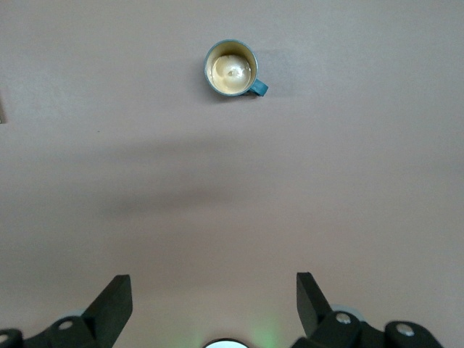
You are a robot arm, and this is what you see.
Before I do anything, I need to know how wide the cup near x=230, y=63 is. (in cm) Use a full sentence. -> The cup near x=230, y=63 is roughly 9.0 centimetres across.
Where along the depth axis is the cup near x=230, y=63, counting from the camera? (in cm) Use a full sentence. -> The cup near x=230, y=63 has a depth from the camera of 50.9 centimetres.
